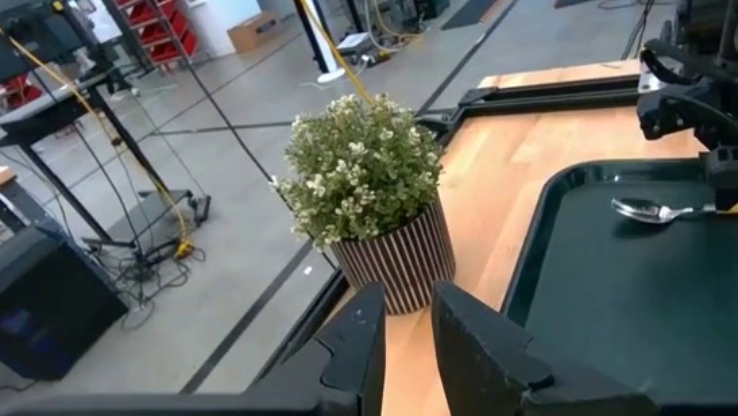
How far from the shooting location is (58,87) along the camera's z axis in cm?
257.5

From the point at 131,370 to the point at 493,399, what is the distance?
7.810ft

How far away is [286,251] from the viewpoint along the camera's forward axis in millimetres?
2388

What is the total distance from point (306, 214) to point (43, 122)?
8.969 feet

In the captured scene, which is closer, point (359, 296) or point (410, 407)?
point (359, 296)

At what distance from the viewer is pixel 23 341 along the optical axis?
2063 millimetres

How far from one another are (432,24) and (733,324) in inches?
201.86

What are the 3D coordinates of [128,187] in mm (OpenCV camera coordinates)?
(-2057, -176, 3731)

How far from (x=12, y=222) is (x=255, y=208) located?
1317 mm

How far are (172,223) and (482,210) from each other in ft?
9.451

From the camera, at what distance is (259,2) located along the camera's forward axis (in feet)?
21.749

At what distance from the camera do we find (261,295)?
85.13 inches

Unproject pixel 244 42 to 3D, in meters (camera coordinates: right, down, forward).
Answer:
(-1.841, -2.443, 6.556)

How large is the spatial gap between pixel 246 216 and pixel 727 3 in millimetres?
2765

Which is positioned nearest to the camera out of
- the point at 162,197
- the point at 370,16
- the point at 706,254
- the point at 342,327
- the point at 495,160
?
the point at 342,327

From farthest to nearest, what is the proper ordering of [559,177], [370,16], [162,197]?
[370,16] > [162,197] > [559,177]

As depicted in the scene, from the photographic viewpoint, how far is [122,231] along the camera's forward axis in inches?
121.50

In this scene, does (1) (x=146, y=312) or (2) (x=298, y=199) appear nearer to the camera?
(2) (x=298, y=199)

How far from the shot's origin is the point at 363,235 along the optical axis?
42.2cm

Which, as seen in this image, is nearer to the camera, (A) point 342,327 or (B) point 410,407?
(A) point 342,327

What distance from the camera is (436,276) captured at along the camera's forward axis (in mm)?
494

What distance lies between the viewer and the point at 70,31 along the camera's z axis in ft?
8.105

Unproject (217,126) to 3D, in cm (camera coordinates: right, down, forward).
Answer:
(-159.7, -85.8, 464.5)
